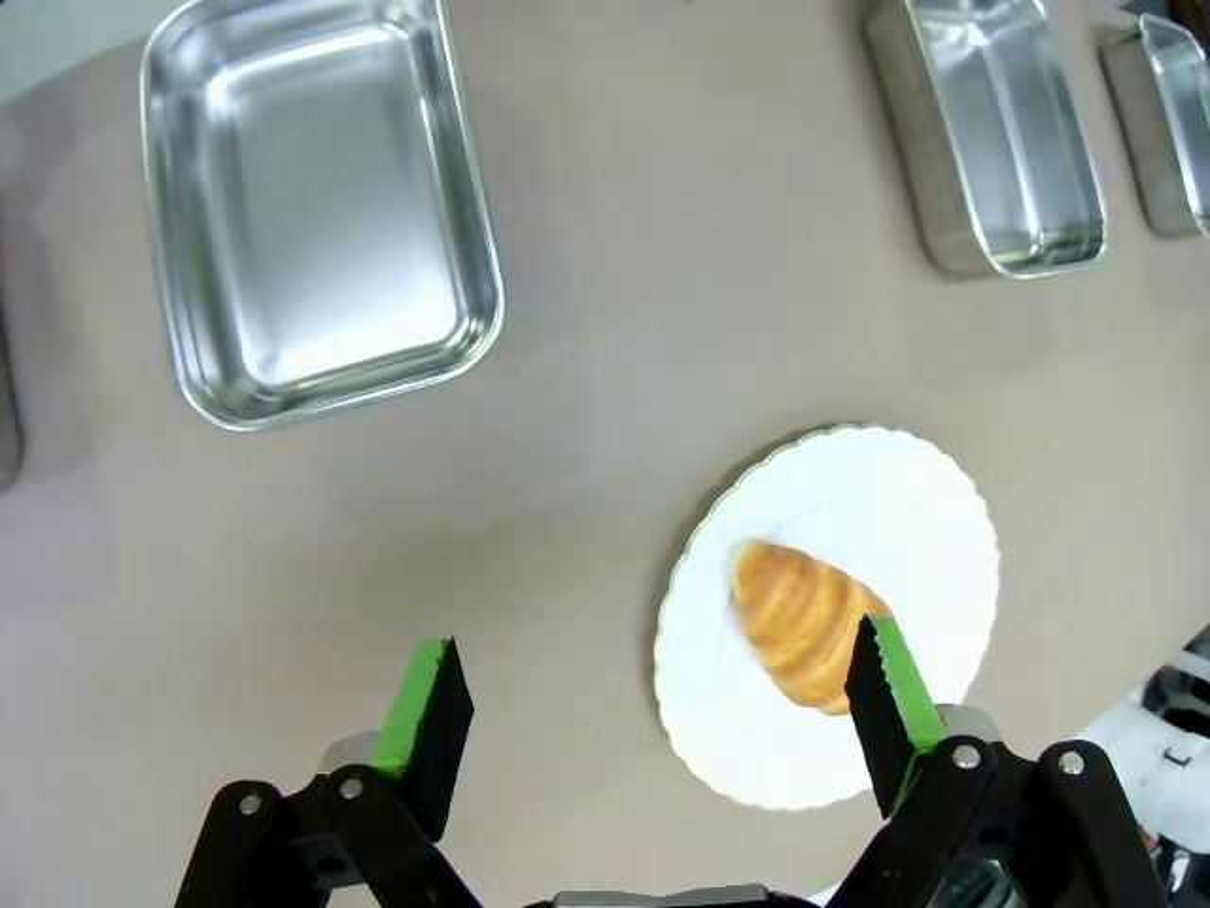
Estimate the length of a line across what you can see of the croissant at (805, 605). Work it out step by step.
True span: about 6.3 cm
Edge pixels: (775, 679), (824, 562)
Span in the image = sqrt((824 - 775)^2 + (679 - 562)^2) = 127 px
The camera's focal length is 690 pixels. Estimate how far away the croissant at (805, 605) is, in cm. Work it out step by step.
Distance from the camera = focal length * true span / span in the image = 690 * 6.3 / 127 = 34.2 cm
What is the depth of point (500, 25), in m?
0.278
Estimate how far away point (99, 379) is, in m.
0.255
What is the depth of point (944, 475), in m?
0.352
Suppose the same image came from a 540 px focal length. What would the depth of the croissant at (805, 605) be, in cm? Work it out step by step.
Distance from the camera = focal length * true span / span in the image = 540 * 6.3 / 127 = 26.8 cm
